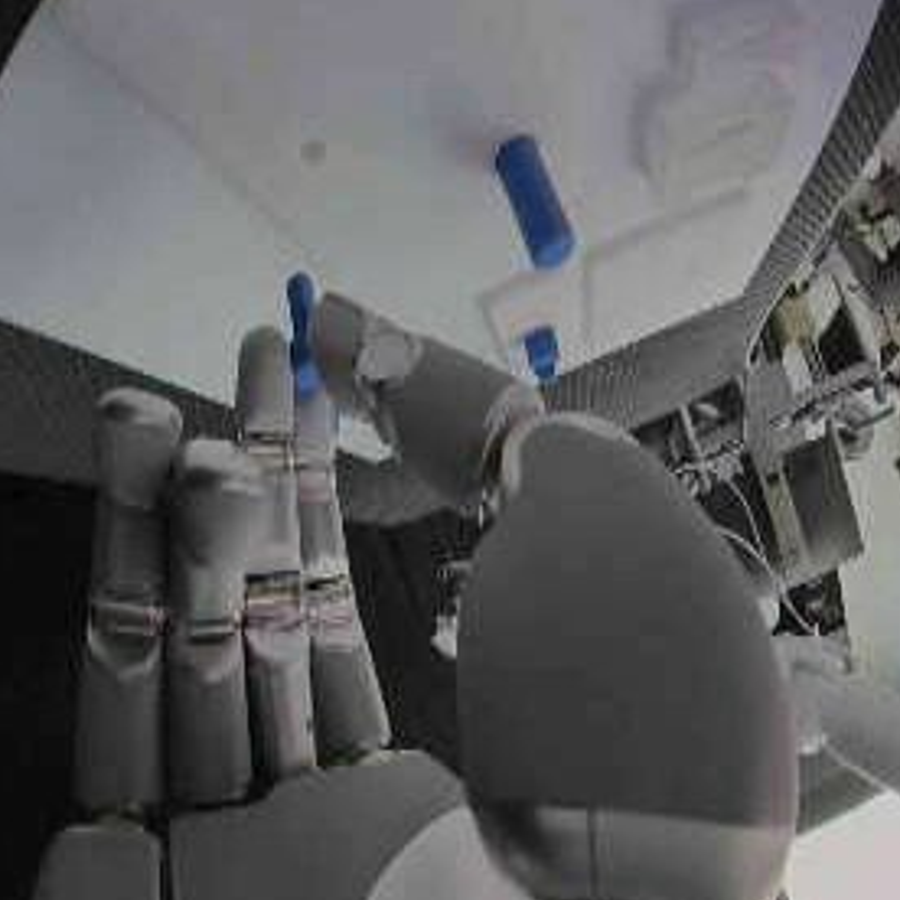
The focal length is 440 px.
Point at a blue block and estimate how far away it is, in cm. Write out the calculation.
Location: (549, 236)
Opposite edges: (512, 142), (558, 264)
Apparent span = √((558 - 512)² + (264 - 142)²) = 130 px
Actual span ≈ 4.1 cm
Distance from the camera = focal length × actual span / apparent span = 440 × 4.1 / 130 = 13.9 cm
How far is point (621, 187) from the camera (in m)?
0.176
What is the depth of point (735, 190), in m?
0.182
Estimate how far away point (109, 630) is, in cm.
7.5
